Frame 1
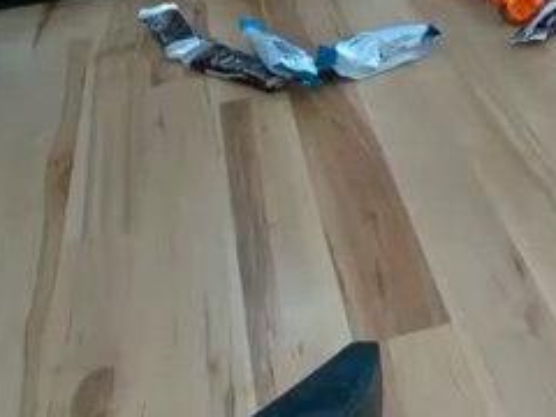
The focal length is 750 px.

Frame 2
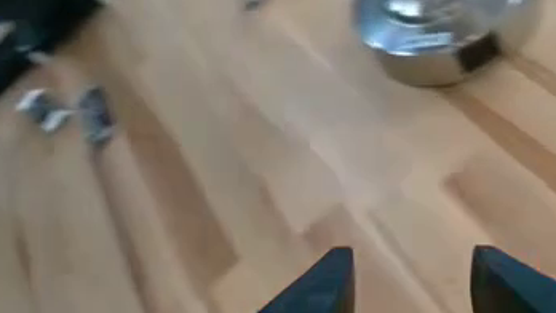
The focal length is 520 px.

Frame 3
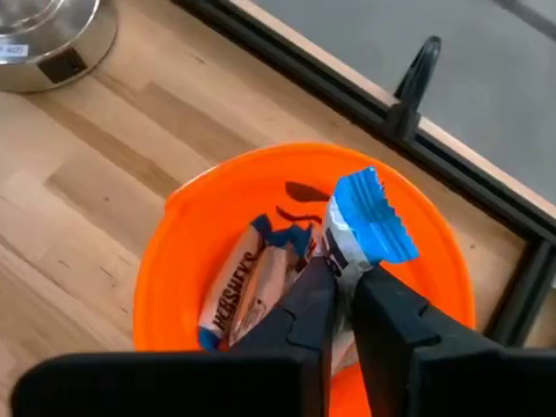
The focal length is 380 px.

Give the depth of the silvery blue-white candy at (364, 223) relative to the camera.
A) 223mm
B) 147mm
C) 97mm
C
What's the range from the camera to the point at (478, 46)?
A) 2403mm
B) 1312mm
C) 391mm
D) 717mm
B
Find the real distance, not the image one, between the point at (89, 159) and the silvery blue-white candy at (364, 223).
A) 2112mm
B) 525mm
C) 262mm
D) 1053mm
C
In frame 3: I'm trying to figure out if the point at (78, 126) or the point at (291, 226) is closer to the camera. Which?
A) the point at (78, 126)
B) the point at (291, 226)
B
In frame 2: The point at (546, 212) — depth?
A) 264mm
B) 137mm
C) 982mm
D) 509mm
A
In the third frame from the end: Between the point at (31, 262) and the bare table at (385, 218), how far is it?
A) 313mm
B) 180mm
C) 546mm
B
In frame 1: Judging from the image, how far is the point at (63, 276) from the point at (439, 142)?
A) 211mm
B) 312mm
A
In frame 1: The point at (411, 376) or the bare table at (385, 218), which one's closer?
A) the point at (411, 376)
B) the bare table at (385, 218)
A
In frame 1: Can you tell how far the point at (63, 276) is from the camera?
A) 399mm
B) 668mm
A
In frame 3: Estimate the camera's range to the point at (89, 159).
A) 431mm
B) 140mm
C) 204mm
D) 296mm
D
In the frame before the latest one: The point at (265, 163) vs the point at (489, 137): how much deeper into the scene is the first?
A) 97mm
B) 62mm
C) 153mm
A
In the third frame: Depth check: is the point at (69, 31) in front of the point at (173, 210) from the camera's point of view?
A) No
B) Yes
A
